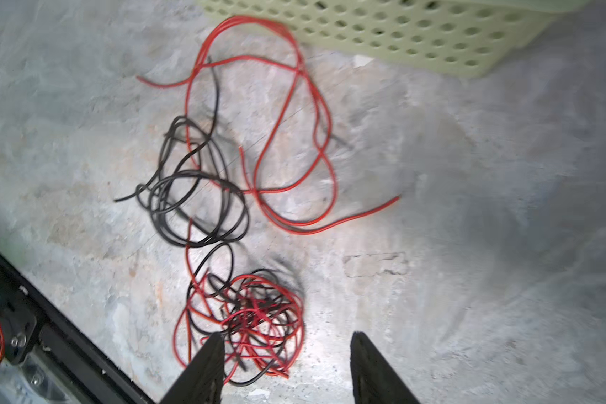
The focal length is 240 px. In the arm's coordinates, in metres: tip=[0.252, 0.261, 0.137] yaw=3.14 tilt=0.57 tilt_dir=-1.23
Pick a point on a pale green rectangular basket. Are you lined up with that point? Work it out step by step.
Pale green rectangular basket: pixel (448, 37)
Going straight down, the gripper lands at: (314, 278)
Error right in the image ≈ 0.101 m
Error up in the image ≈ 0.173 m
Image right, in the arm's axes = (cos(yaw), sin(yaw)) = (cos(3.14), sin(3.14)) = (-1.000, 0.002)
Image up, in the arm's axes = (-sin(yaw), cos(yaw)) = (-0.002, -1.000)
Move = error right × image right + error up × image up = 0.101 × (-1.000, 0.002) + 0.173 × (-0.002, -1.000) = (-0.101, -0.173) m
Target = tip + move = (0.252, 0.261) + (-0.101, -0.173) = (0.151, 0.088) m
Length of the move = √((-0.101)² + (-0.173)²) = 0.200 m
Lined up (within 0.02 m)? 0.200 ≥ 0.02, so no
